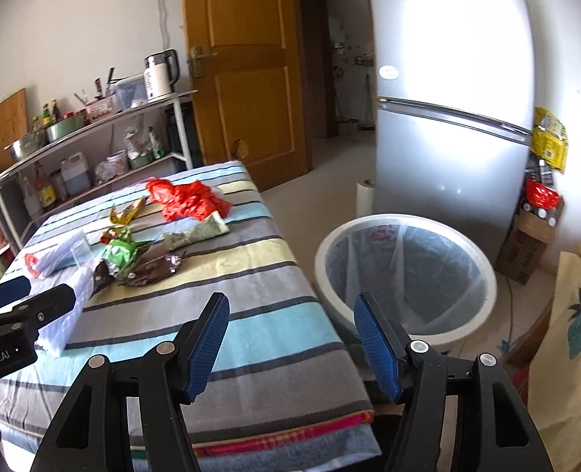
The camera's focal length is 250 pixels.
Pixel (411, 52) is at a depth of 48.8 cm.
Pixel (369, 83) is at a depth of 321.0 cm.
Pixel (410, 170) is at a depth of 67.2 cm.
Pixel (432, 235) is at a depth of 35.5 cm.
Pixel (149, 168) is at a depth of 128.2 cm.
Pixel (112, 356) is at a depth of 15.5 cm.
